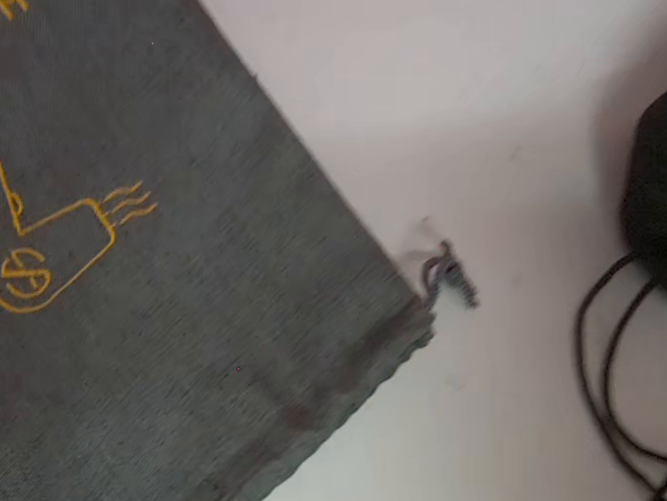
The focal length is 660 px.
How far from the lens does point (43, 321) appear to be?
230 millimetres

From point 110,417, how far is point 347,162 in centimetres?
14.3

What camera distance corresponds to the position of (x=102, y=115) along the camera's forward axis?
26.4 cm

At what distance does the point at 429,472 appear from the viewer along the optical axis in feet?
0.88

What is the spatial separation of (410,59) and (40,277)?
0.19 meters

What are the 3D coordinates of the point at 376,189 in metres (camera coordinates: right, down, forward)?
(0.016, -0.023, 0.298)

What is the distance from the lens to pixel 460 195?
311 mm

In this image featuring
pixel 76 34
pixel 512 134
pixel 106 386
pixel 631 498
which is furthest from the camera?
pixel 512 134

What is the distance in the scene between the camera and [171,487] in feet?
0.76

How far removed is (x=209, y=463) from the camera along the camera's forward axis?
23.8 cm

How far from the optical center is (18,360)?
22.0cm

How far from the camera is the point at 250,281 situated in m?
0.27

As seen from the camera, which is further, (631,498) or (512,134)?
(512,134)

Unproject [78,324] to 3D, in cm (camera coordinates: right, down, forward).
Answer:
(-9.7, 2.6, 23.7)

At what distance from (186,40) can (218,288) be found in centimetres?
10.1

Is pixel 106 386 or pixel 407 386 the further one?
pixel 407 386

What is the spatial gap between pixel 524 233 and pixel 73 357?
0.662ft
